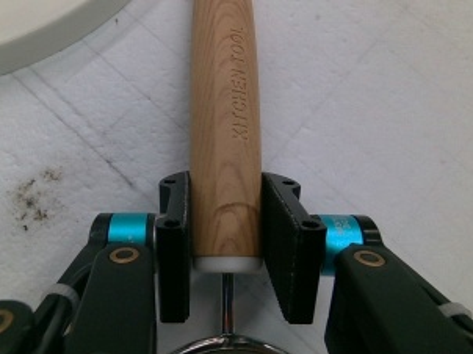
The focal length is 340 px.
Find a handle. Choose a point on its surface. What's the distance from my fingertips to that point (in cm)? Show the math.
Where the fingertips would meet: at (225, 207), depth ≈ 11.2 cm
Handle: at (224, 132), depth ≈ 9.0 cm
Forward = object depth − fingertip depth = 9.0 − 11.2 = -2.2 cm
Right of the fingertips ≈ -0.2 cm
Down from the fingertips ≈ -2.1 cm
Total distance = √(forward² + right² + down²) = √((-2.2)² + (-0.2)² + (-2.1)²) = 3.0 cm
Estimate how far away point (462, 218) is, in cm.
11.7
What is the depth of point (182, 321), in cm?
7.8
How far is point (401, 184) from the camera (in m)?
0.12
